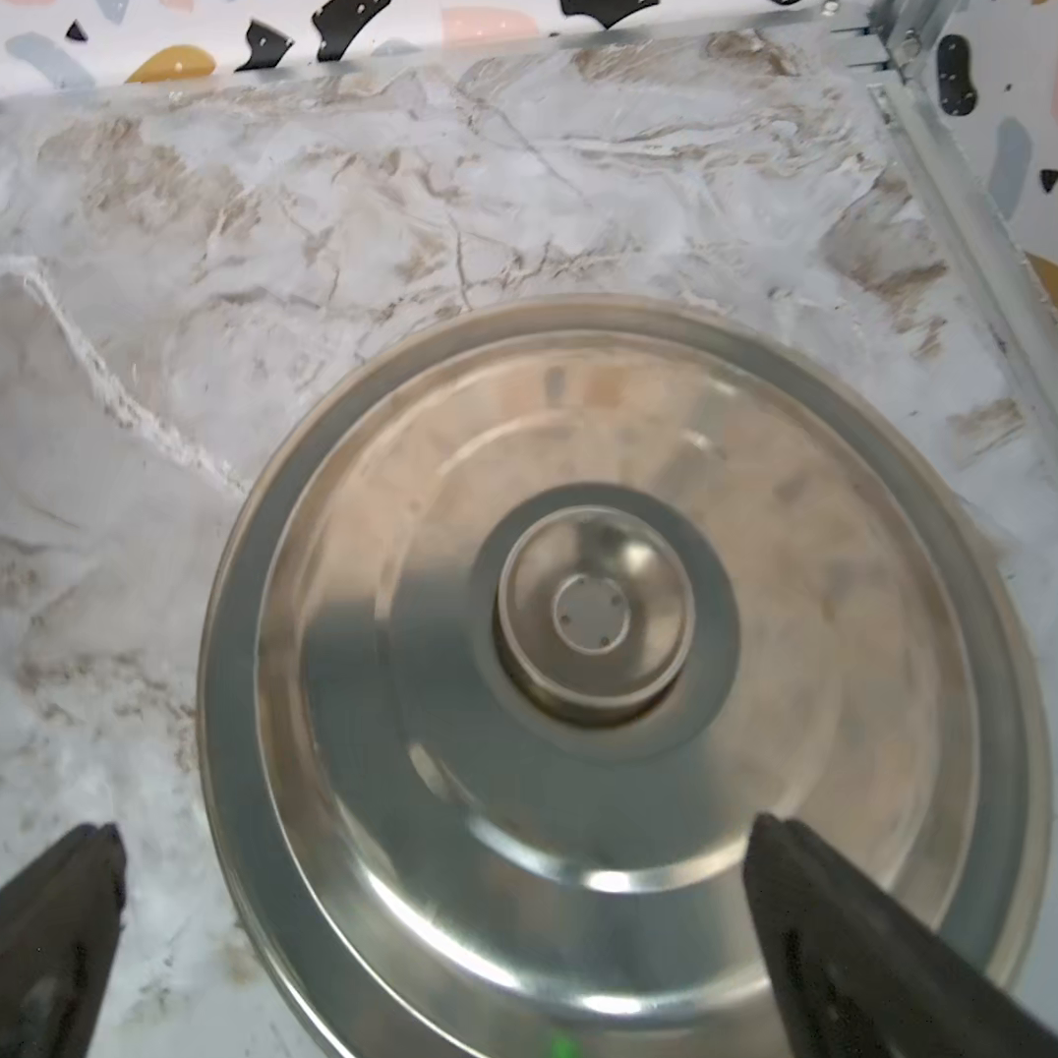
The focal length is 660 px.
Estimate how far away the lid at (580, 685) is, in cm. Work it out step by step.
Real size ≈ 26.4 cm
Edges: (201, 685), (1033, 685)
Apparent size = 1033 − 201 = 832 px
Depth = focal length × real size ÷ apparent size = 660 × 26.4 ÷ 832 = 20.9 cm
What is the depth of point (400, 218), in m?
0.31
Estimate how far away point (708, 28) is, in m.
0.38
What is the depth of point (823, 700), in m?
0.21
